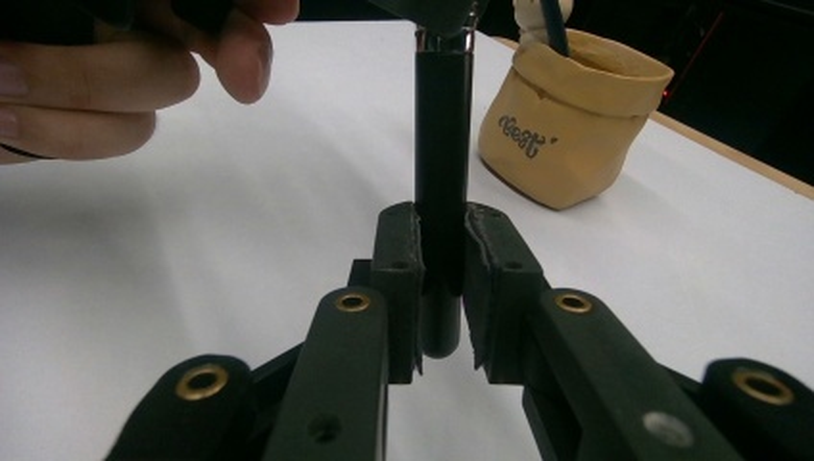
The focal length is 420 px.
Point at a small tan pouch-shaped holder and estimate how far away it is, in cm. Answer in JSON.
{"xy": [574, 102], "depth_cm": 19.8}
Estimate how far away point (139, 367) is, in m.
0.13
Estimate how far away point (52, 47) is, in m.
0.11
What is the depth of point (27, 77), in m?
0.11
